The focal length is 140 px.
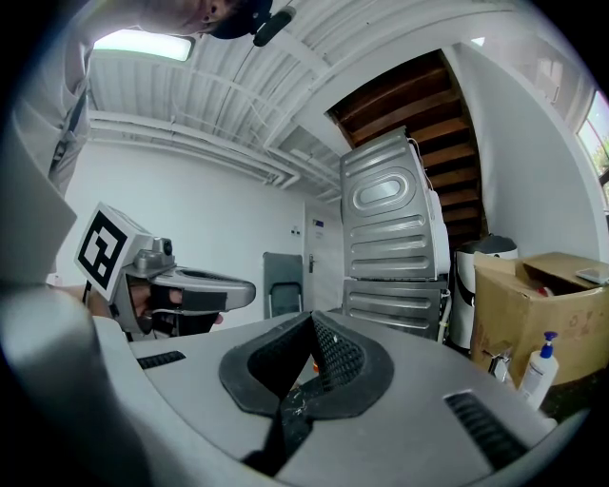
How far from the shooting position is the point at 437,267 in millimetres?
482

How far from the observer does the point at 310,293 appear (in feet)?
8.012

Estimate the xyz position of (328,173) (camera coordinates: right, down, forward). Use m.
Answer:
(0.293, -1.026, 2.007)

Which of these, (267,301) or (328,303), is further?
(328,303)

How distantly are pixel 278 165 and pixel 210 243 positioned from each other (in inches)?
52.15

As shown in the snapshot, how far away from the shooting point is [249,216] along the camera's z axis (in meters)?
1.905

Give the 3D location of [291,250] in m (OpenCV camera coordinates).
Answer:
(-0.282, 0.135, 2.305)

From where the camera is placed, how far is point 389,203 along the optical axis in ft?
2.136

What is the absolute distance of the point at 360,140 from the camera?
4.210ft

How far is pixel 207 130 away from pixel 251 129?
2.000ft

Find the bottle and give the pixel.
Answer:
(540, 370)

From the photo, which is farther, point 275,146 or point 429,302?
point 275,146

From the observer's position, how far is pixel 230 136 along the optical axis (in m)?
1.548

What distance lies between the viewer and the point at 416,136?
102.4 centimetres

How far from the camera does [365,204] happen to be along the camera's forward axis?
0.749 metres

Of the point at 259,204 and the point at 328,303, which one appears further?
the point at 328,303

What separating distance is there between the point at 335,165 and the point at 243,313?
2.606 meters

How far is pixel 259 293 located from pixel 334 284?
1.612 m
